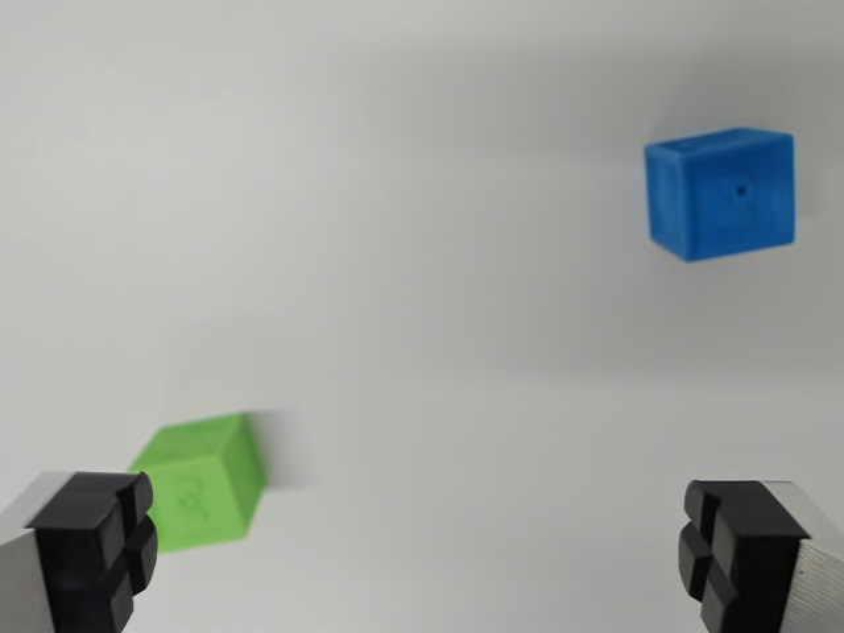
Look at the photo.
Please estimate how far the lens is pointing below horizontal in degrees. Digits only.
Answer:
72
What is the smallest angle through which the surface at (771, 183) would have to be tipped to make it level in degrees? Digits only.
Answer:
2
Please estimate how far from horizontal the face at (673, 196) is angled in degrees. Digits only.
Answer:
88
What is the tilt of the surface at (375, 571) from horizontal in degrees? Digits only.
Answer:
0
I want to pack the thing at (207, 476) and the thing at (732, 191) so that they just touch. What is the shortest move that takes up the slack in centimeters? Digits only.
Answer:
26.2
